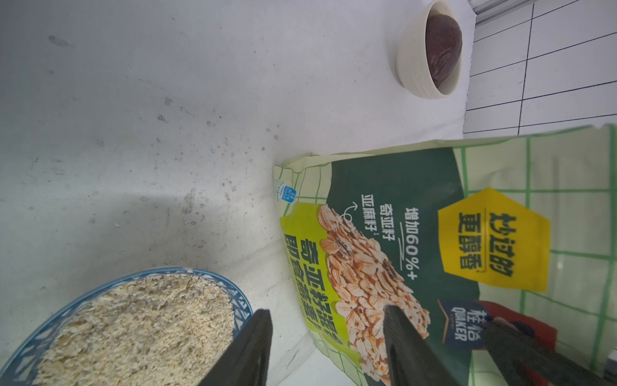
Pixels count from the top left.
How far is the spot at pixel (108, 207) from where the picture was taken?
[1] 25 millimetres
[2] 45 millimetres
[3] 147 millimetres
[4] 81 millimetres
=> [3]
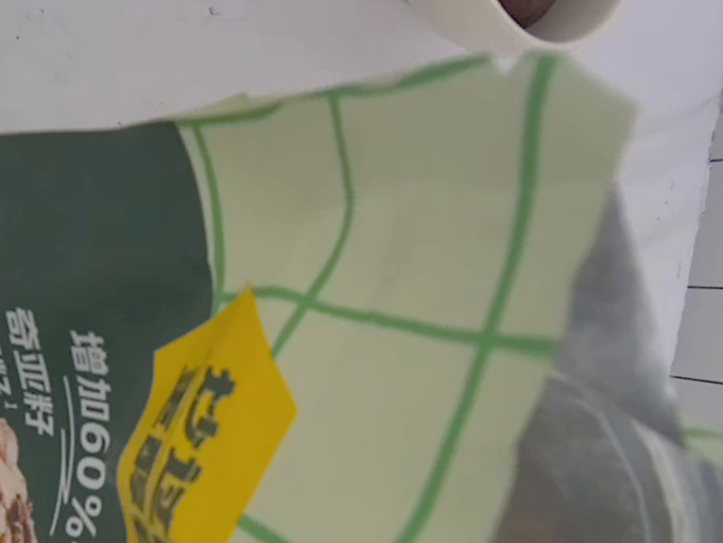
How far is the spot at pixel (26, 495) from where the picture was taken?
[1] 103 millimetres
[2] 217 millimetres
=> [1]
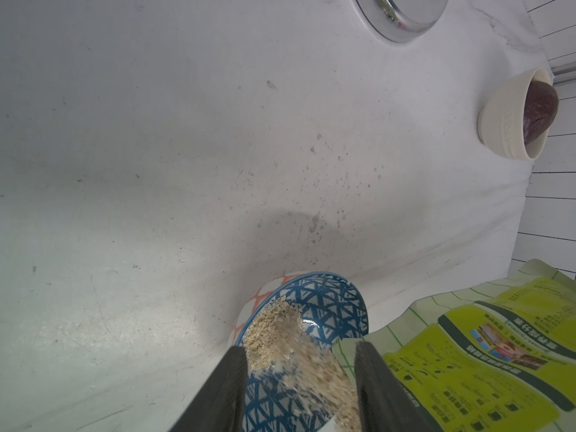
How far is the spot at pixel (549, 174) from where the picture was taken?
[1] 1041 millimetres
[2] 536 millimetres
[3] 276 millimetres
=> [2]
